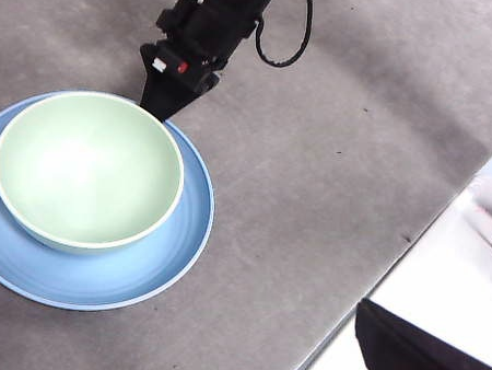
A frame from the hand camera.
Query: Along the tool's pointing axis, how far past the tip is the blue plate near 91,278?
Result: 22.1 centimeters
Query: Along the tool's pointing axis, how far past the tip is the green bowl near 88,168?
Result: 29.9 centimeters
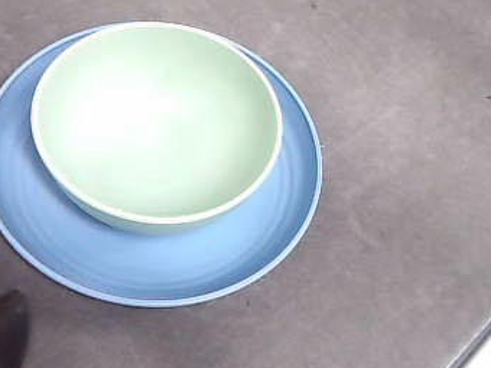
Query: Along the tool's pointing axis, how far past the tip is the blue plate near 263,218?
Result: 24.9 centimeters
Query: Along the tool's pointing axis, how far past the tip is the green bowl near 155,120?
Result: 29.9 centimeters
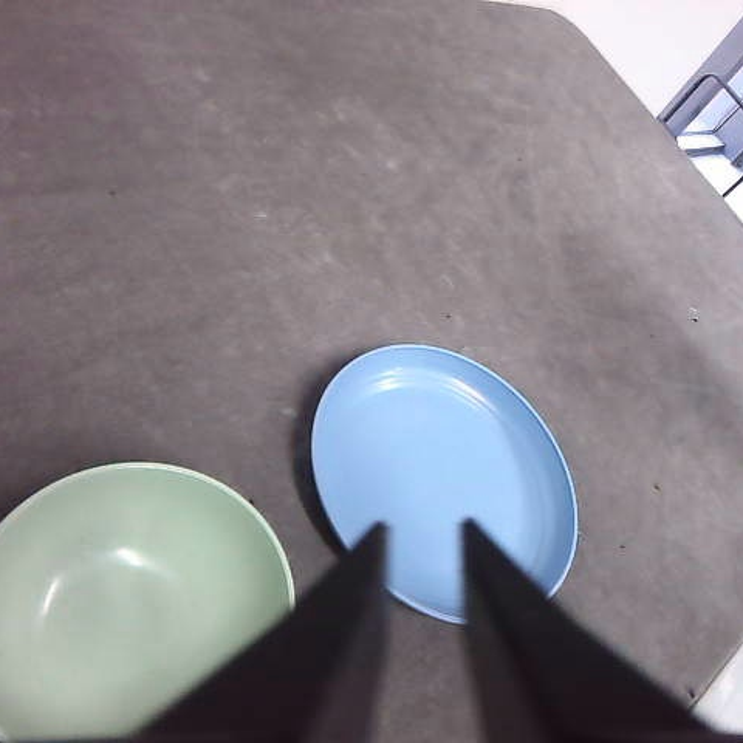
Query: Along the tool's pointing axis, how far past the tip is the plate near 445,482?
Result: 31.7 centimeters
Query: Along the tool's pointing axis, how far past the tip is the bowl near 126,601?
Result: 18.0 centimeters
